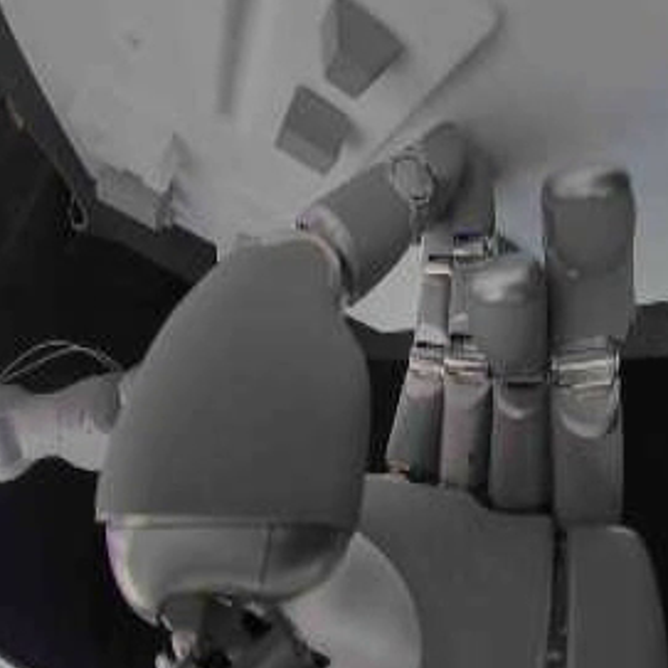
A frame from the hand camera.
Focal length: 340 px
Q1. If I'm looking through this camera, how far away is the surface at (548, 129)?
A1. I'd estimate 9.0 centimetres.

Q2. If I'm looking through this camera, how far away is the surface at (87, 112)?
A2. I'd estimate 16.8 centimetres.

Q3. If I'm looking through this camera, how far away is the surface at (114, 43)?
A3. I'd estimate 11.3 centimetres.

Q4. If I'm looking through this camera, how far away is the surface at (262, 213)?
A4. I'd estimate 22.5 centimetres.

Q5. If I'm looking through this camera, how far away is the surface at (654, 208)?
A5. I'd estimate 9.0 centimetres.

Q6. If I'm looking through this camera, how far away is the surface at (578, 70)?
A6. I'd estimate 6.8 centimetres.

